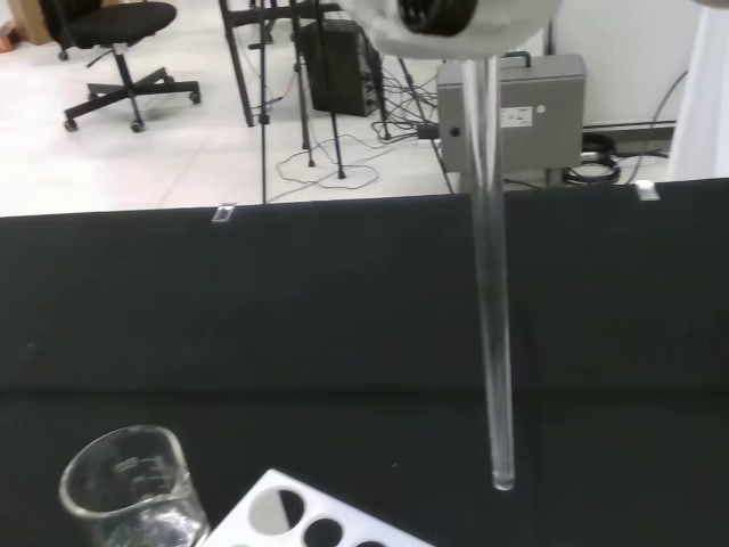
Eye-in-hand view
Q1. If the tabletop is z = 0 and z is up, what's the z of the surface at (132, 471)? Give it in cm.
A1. 6.6

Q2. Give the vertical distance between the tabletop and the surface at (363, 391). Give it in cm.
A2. 0.0

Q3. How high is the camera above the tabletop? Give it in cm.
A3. 39.7

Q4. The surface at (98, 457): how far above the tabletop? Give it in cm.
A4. 8.9

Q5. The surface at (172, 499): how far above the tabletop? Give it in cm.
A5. 9.3

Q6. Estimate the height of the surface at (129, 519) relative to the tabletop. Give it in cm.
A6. 9.0

